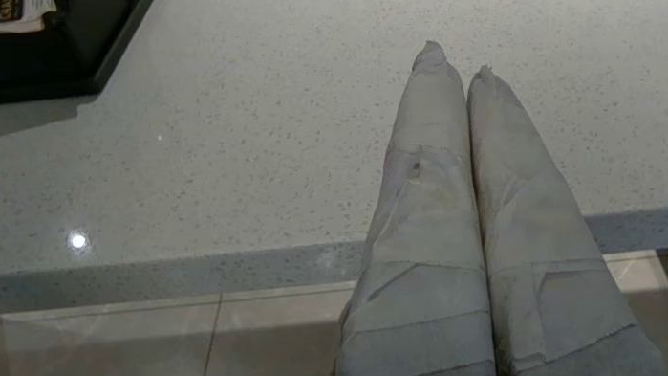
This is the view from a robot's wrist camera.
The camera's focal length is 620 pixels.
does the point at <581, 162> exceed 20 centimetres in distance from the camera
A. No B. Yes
B
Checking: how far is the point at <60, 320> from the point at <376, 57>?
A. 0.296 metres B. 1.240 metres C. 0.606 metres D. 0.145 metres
B
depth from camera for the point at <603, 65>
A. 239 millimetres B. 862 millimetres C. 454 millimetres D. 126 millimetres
C
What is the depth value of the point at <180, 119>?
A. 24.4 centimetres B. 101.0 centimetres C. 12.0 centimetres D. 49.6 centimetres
D
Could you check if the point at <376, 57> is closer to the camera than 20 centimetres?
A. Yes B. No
B
